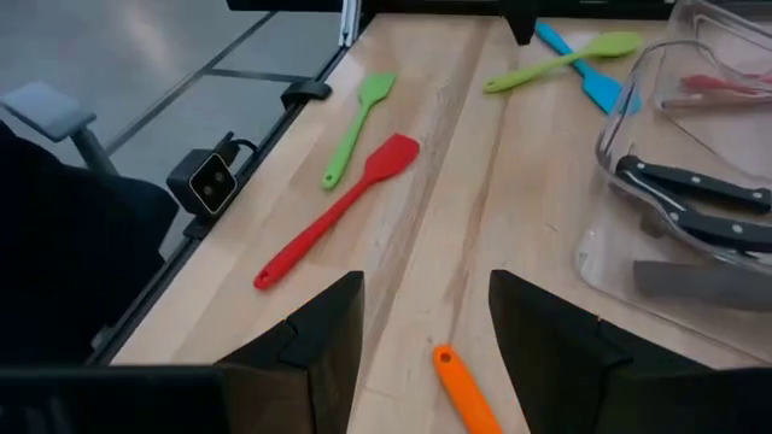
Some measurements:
Would the blue spatula @ [601, 88] lead if the orange spatula @ [467, 398] and the blue spatula @ [601, 88] got reeled in toward the camera together?
a: no
b: yes
a: no
With respect to the blue spatula @ [601, 88], does a leftward slide of the gripper in the camera image move it toward it or away from it?
a: toward it
b: away from it
b: away from it
Should a hand pushing the blue spatula @ [601, 88] toward the gripper rest on its left side, camera's view?
a: no
b: yes
a: no
